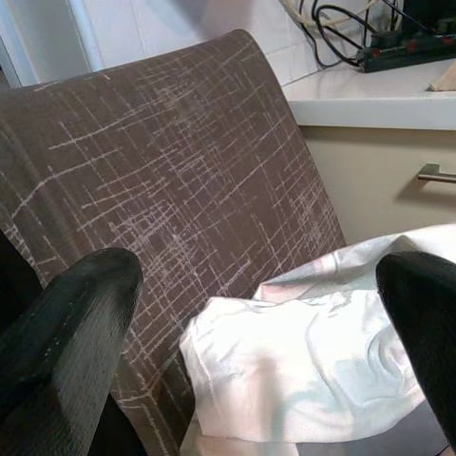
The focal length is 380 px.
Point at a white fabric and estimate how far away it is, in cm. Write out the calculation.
Pixel: (300, 363)
Edge pixels: (346, 248), (390, 426)
Size in the image = sqrt((390 - 346)^2 + (426 - 248)^2) = 183 px
Actual size: about 15.2 cm
Distance from the camera = focal length * actual size / size in the image = 380 * 15.2 / 183 = 31.6 cm
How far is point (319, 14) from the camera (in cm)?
64.6
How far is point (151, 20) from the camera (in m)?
0.43
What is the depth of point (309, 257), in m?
0.50
